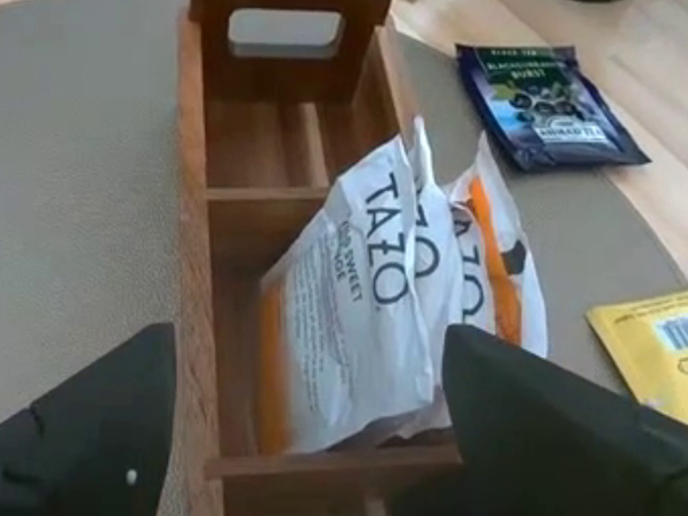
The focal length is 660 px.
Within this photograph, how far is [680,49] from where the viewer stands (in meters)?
0.355

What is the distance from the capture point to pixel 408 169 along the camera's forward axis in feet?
0.538

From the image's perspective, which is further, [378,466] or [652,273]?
[652,273]

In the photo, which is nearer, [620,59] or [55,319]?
[55,319]

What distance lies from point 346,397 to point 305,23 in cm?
20.9

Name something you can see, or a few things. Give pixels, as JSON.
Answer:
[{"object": "brown wooden box", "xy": [283, 175]}]

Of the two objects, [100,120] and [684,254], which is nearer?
[100,120]

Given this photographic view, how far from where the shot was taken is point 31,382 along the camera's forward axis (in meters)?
0.195

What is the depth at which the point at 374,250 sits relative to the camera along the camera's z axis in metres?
0.157

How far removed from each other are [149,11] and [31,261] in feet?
0.458

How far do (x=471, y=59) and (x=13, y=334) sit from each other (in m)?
0.228

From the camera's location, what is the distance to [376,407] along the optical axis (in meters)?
0.140

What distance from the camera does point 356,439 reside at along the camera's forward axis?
5.87 inches

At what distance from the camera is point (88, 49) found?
10.72 inches

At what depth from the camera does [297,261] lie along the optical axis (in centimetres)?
17.8

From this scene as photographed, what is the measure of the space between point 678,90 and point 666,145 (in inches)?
1.62

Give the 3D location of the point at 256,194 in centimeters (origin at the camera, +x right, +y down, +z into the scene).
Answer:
(-2.6, -1.9, 18.9)

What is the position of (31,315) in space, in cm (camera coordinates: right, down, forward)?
(-10.3, 1.9, 20.6)
